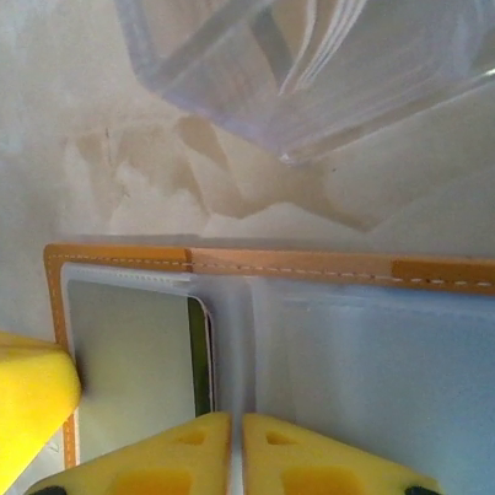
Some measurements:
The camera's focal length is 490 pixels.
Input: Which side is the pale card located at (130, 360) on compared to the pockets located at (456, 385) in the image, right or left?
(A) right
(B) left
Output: (B) left
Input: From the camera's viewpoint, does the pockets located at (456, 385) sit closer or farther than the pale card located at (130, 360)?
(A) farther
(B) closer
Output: (B) closer
